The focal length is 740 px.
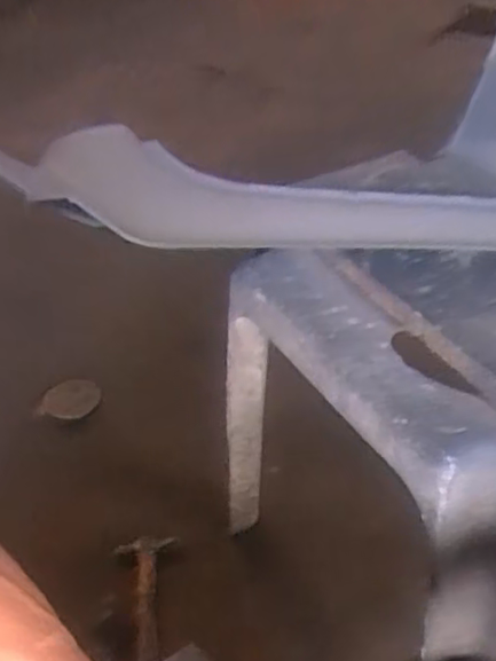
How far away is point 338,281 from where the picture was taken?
23.09 inches

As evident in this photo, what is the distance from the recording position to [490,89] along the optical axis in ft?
2.32

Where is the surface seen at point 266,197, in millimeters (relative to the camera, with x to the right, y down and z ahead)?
(16, -111, 642)

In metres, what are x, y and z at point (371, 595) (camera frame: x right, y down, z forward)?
(0.137, 0.292, 0.791)

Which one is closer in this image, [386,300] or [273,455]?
[386,300]

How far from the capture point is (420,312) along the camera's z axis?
0.53m

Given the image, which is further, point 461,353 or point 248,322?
point 248,322

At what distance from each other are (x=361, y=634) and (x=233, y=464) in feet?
0.75

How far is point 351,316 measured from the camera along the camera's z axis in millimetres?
567

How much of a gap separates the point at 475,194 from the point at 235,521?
1.580 feet

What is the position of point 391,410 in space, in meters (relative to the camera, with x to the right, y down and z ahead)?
(0.094, 0.053, 0.483)

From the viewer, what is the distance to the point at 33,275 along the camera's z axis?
6.693ft

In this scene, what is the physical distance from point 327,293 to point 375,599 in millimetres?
388

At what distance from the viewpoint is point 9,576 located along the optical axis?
355 millimetres

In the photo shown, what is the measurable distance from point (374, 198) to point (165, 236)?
18.7 cm

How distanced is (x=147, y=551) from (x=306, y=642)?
8.92 inches

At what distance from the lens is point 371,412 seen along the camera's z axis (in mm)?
496

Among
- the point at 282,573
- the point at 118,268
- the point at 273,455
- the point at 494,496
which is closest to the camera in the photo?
the point at 494,496

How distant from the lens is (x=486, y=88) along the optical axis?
70.6 centimetres

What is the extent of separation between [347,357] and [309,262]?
0.324ft

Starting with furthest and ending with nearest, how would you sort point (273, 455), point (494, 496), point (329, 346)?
point (273, 455)
point (329, 346)
point (494, 496)

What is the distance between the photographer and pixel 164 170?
0.67 metres

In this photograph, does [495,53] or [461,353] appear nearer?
[461,353]
